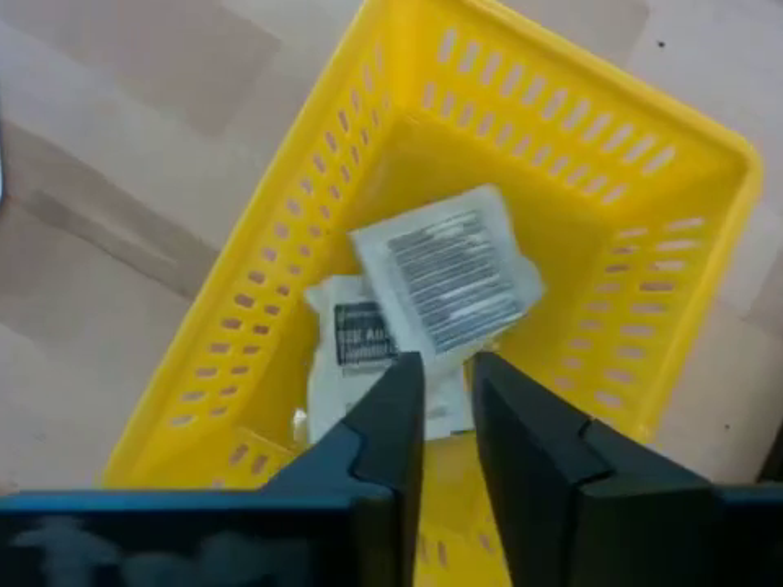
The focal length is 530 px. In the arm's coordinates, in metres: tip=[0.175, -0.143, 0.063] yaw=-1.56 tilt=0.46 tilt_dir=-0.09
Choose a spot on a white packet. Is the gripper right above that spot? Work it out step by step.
White packet: pixel (455, 282)
Spot straight below the gripper: (433, 368)
Offset right in the image ~ 0.007 m
Offset up in the image ~ 0.027 m
Image right, in the arm's axes = (cos(yaw), sin(yaw)) = (cos(-1.56), sin(-1.56)) = (0.011, -1.000)
Image up, in the arm's axes = (-sin(yaw), cos(yaw)) = (1.000, 0.011)
Move = offset right * image right + offset up * image up = 0.007 * (0.011, -1.000) + 0.027 * (1.000, 0.011) = (0.027, -0.007) m
Target = tip + move = (0.175, -0.143) + (0.027, -0.007) = (0.202, -0.150) m
Distance to move = sqrt(0.027**2 + (-0.007)**2) = 0.028 m
Lined up (within 0.02 m)? 0.028 >= 0.02, so no
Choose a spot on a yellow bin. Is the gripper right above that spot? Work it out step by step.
Yellow bin: pixel (460, 103)
Spot straight below the gripper: (433, 368)
Offset right in the image ~ 0.009 m
Offset up in the image ~ 0.085 m
Image right, in the arm's axes = (cos(yaw), sin(yaw)) = (cos(-1.56), sin(-1.56)) = (0.011, -1.000)
Image up, in the arm's axes = (-sin(yaw), cos(yaw)) = (1.000, 0.011)
Move = offset right * image right + offset up * image up = 0.009 * (0.011, -1.000) + 0.085 * (1.000, 0.011) = (0.085, -0.008) m
Target = tip + move = (0.175, -0.143) + (0.085, -0.008) = (0.260, -0.151) m
Distance to move = sqrt(0.085**2 + (-0.008)**2) = 0.085 m
Lined up (within 0.02 m)? 0.085 >= 0.02, so no
